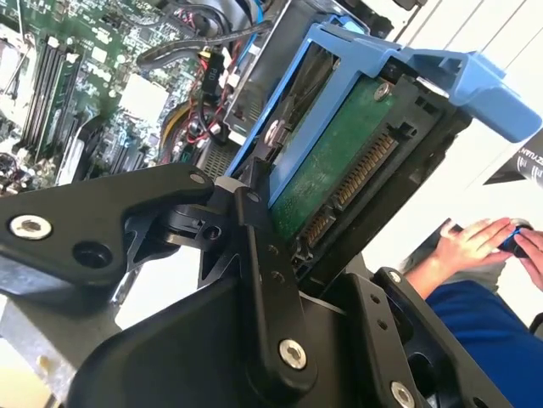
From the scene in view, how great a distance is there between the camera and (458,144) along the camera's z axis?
1.434 feet

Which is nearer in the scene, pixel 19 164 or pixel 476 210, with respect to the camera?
pixel 19 164

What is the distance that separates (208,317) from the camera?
0.072 m

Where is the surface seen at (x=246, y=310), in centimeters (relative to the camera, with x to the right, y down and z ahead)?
(-0.5, 2.4, 7.5)

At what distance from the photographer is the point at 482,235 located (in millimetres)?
623

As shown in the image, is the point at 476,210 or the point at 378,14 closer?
the point at 378,14

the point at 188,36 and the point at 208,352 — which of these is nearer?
the point at 208,352

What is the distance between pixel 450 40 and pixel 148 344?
43.7 cm

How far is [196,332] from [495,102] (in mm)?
81

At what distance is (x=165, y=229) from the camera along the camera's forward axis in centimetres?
10.3

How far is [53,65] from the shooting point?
35.6cm

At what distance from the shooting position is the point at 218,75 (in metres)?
0.333

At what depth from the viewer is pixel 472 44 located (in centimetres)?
37.5

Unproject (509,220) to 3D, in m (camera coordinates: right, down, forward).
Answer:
(0.433, 0.033, 0.602)

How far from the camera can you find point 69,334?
63mm

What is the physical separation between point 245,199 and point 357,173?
1.46 inches

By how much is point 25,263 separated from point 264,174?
97 millimetres

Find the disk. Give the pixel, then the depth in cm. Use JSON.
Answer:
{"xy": [340, 161], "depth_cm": 10.3}
